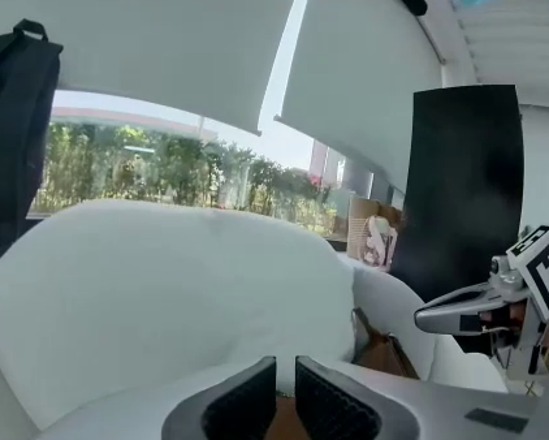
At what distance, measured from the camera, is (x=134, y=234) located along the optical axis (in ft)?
0.52

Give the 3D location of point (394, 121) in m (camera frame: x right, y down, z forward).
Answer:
(0.621, -0.549, 0.923)

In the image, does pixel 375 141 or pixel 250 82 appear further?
pixel 375 141

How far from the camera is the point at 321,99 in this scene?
0.66 meters

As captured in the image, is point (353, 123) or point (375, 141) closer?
point (353, 123)

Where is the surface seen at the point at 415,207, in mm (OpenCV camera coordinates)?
(430, -54, 529)

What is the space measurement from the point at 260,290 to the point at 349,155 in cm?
72.6

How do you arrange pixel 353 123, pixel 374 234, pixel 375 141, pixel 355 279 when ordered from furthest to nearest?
pixel 375 141
pixel 353 123
pixel 374 234
pixel 355 279

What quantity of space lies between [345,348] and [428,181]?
0.56 meters

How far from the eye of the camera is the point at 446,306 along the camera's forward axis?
156 millimetres

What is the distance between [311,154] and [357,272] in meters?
0.69

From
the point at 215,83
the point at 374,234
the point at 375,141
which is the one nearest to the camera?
the point at 215,83

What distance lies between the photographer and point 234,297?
18.0cm

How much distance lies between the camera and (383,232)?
65.4 cm

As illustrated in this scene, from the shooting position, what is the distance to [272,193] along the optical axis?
0.96m

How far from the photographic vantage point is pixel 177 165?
0.73m

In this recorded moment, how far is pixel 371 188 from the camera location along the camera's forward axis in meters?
1.06

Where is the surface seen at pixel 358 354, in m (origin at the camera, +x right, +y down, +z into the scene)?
(0.122, 0.192, 0.226)

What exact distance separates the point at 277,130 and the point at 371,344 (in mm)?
634

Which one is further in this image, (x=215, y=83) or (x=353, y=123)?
(x=353, y=123)

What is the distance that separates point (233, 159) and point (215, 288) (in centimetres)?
72.1

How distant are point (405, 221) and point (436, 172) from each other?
0.18 m

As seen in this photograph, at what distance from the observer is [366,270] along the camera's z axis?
34.5 centimetres
